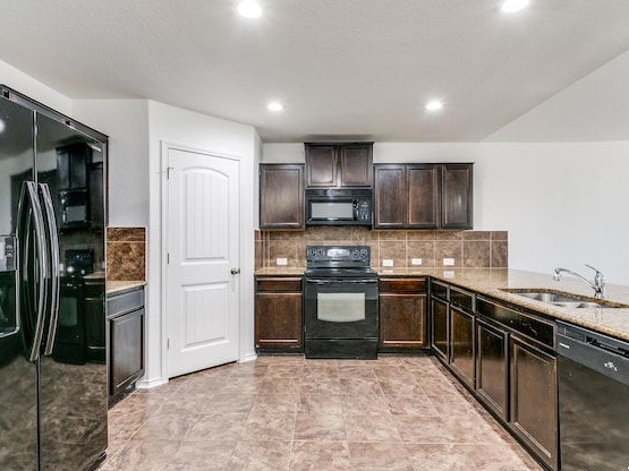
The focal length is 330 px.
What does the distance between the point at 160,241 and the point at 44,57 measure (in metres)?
1.50

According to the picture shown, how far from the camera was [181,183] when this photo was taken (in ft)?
9.92

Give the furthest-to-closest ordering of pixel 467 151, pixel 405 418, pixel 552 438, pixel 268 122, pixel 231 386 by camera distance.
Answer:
1. pixel 467 151
2. pixel 268 122
3. pixel 231 386
4. pixel 405 418
5. pixel 552 438

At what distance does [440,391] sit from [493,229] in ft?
7.49

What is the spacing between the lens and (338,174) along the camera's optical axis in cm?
381

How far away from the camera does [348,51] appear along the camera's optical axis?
208cm

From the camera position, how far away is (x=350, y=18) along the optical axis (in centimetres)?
176

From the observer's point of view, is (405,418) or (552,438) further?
(405,418)

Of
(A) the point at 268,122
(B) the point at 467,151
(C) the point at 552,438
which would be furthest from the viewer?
(B) the point at 467,151

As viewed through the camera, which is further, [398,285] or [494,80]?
[398,285]

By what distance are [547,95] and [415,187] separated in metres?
1.47

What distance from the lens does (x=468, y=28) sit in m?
1.85

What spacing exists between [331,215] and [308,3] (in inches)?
94.2

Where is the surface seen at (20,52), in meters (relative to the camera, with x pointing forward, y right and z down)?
(2.13, -1.90, -1.18)

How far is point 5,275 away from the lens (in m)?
1.27

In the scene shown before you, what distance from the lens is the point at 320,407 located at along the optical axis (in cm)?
250

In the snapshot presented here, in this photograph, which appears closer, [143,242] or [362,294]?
[143,242]

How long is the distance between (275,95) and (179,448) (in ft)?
8.64

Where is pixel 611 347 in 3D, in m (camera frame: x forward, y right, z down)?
(1.40, 1.26, 0.47)

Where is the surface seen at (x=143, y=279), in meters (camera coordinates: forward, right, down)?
(2.85, -1.49, 0.38)

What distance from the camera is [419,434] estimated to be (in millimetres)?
2159

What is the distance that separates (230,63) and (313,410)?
2542 millimetres

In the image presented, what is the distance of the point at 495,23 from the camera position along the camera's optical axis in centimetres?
180
